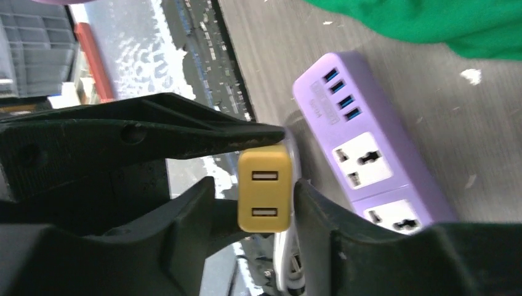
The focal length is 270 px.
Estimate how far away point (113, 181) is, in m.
0.130
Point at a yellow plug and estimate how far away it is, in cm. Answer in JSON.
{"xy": [265, 184], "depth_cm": 12.7}
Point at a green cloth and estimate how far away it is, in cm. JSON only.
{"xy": [477, 24], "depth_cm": 12.1}
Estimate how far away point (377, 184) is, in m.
0.180
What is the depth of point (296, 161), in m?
0.260
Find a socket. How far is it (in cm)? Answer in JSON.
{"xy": [375, 163], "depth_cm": 17.8}
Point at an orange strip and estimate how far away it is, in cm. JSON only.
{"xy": [82, 30], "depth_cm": 63.6}
